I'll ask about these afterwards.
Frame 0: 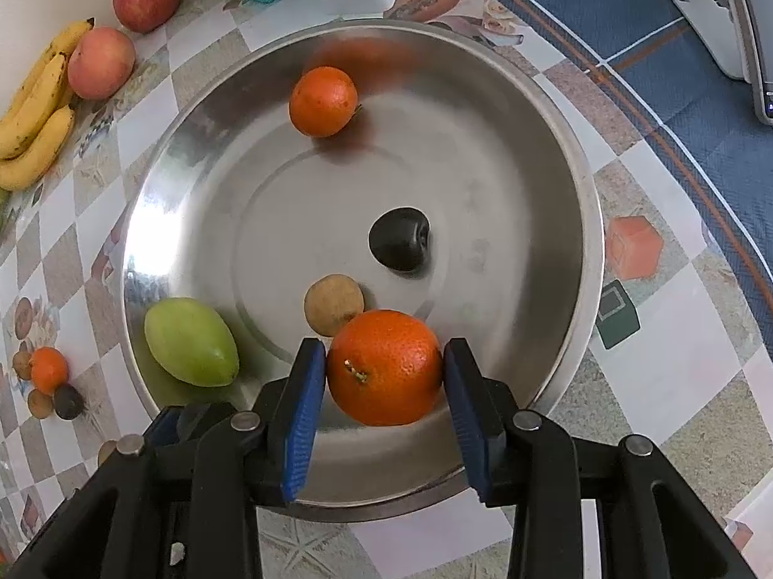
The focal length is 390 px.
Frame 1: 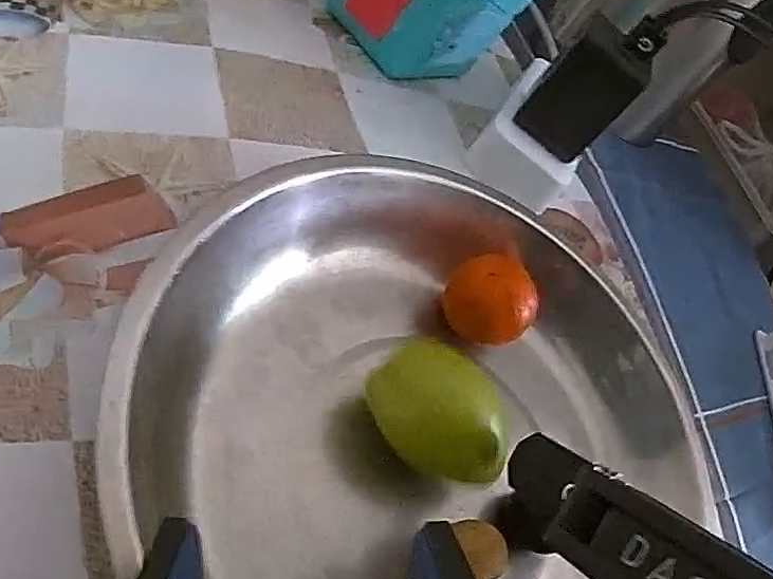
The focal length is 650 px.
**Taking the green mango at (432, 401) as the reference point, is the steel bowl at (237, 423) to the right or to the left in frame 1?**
left

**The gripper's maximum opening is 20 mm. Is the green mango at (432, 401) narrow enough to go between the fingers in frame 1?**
no

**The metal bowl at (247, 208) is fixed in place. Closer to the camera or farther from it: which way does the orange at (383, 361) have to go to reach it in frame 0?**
farther

